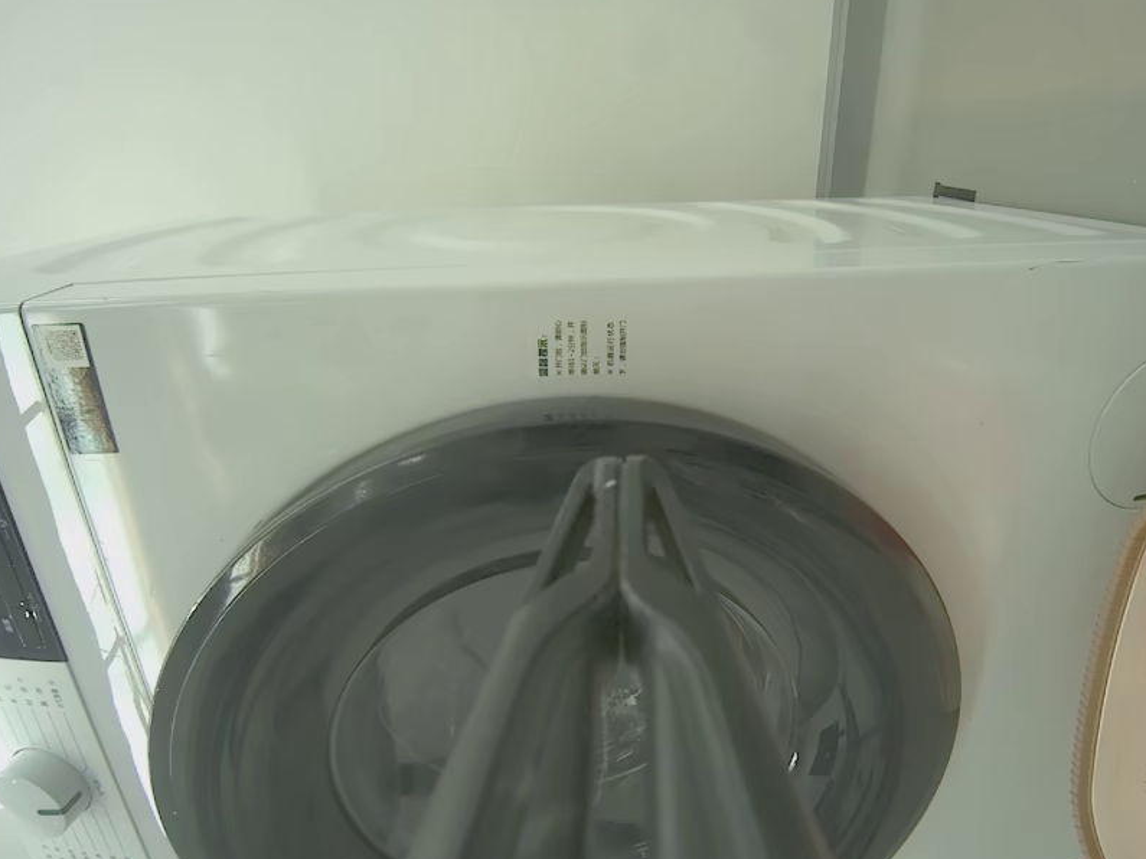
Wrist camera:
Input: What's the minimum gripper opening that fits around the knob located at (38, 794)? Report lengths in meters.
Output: 0.061 meters
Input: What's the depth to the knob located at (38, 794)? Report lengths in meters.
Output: 0.464 meters
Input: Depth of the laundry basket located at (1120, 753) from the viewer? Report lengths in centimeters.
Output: 46.1 centimeters
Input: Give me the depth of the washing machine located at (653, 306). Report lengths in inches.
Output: 15.3 inches
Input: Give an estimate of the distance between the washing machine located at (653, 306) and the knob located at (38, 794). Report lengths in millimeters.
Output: 530 millimeters
